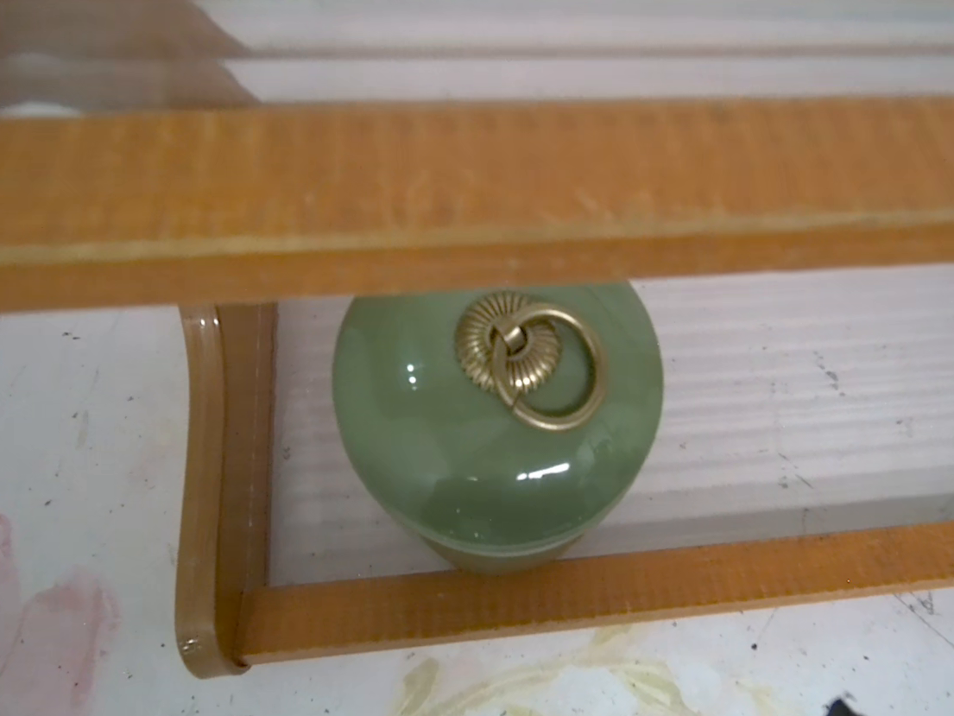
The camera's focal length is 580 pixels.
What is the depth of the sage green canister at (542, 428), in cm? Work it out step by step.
Physical span ≈ 6.8 cm
Edge pixels: (342, 439), (658, 422)
Apparent span = √((658 - 342)² + (439 - 422)²) = 316 px
Depth = focal length × physical span / apparent span = 580 × 6.8 / 316 = 12.5 cm
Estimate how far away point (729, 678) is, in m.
0.205
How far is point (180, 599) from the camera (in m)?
0.159
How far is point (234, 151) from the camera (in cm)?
6.3
